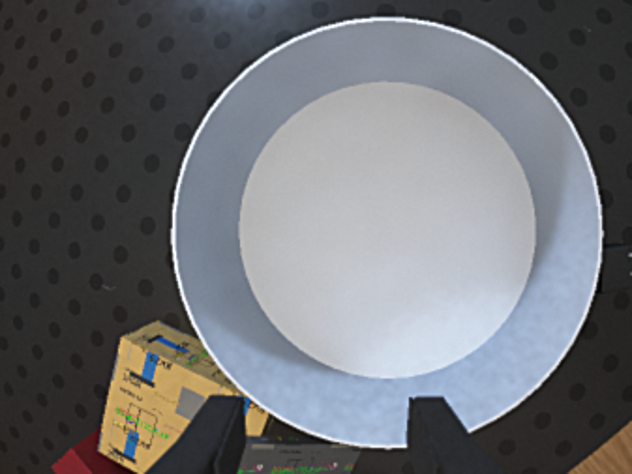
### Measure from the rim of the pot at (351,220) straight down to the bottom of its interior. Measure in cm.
9.7 centimeters

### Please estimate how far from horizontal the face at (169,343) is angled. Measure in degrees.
90°

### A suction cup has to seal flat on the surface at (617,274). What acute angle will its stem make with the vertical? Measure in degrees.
0°

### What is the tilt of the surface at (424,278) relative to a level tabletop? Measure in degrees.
0°

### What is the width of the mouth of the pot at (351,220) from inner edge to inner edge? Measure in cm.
19.9 centimeters

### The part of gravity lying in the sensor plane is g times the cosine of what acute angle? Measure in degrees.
81°

